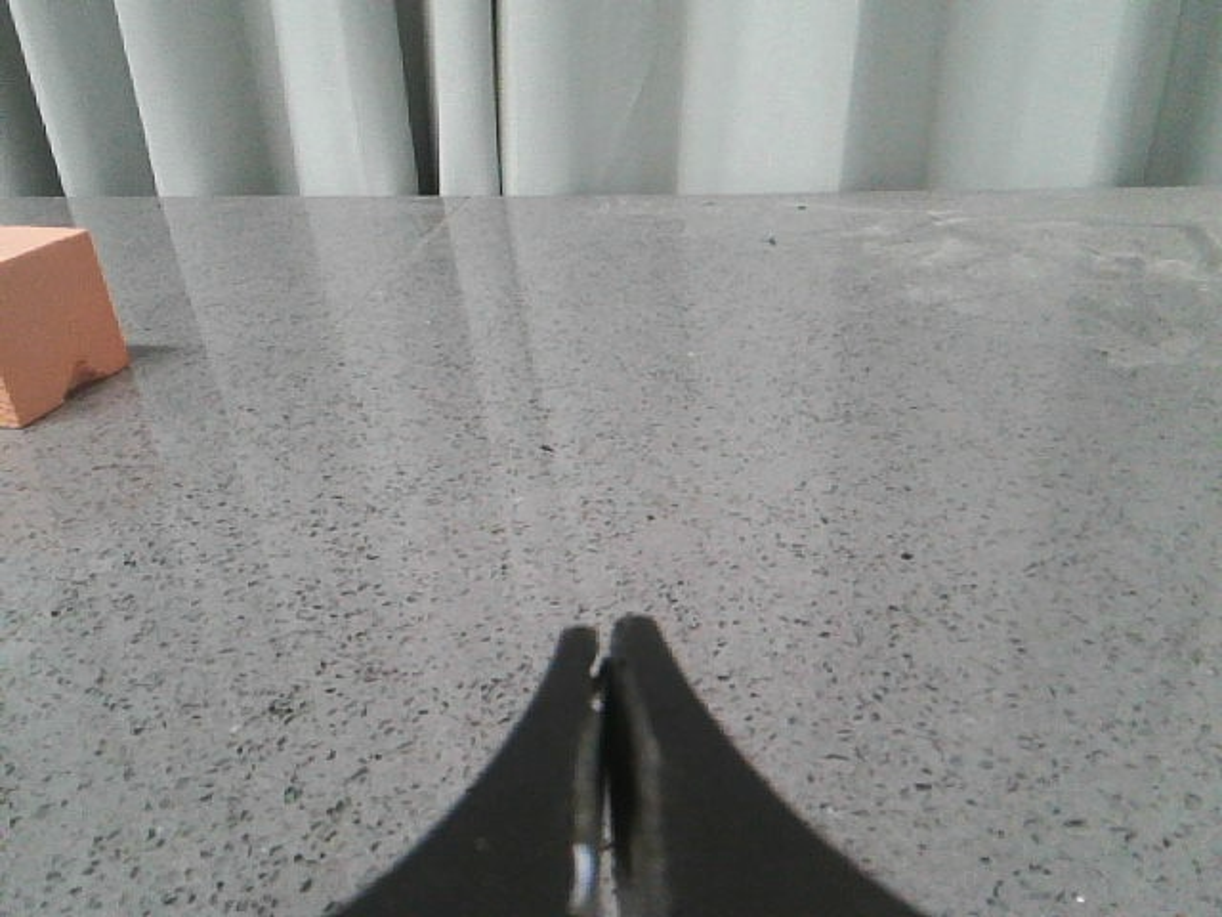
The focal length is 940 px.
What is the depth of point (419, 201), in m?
0.645
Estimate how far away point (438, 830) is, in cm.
7.2
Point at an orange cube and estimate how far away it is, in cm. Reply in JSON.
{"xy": [62, 339], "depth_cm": 37.1}
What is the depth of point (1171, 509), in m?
0.280
